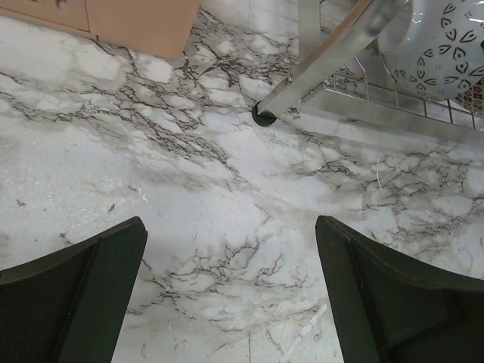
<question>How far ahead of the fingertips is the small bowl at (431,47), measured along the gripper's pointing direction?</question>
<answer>0.145 meters in the pointing direction.</answer>
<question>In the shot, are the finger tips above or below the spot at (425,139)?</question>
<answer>In the shot, the finger tips are below the spot at (425,139).</answer>
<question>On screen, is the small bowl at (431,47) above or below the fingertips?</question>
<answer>The small bowl at (431,47) appears above the fingertips in the image.</answer>
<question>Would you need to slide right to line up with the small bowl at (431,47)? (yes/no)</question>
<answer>yes</answer>
